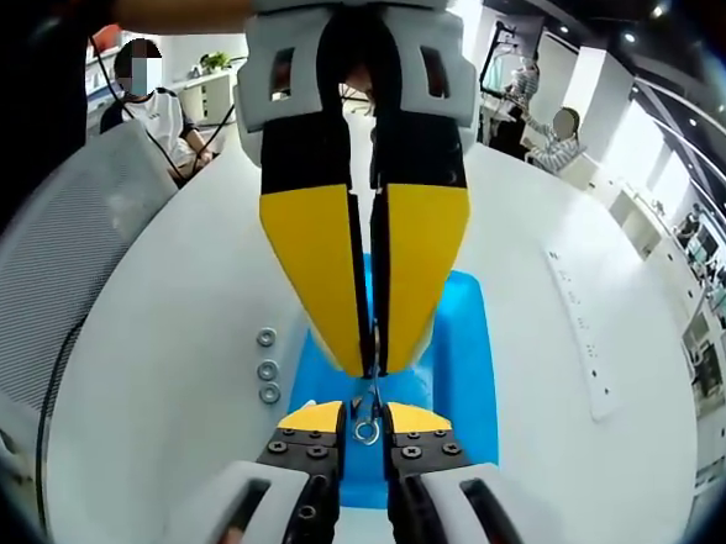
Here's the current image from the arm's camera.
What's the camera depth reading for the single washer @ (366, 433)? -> 153mm
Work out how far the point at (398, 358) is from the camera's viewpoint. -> 61mm
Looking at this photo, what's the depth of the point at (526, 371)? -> 201mm
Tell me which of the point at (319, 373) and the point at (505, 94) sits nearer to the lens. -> The point at (319, 373)
